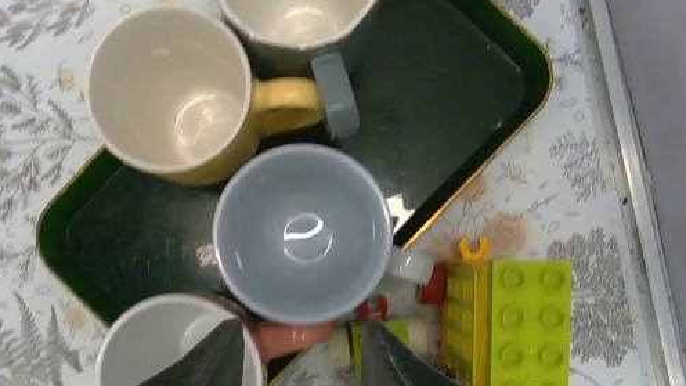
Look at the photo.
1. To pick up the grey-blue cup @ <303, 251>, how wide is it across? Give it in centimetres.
8.5 centimetres
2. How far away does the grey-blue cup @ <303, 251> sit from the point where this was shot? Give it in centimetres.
33.6 centimetres
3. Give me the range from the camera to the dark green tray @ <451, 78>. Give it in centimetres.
35.2 centimetres
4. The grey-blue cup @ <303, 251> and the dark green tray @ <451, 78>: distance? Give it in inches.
5.9 inches
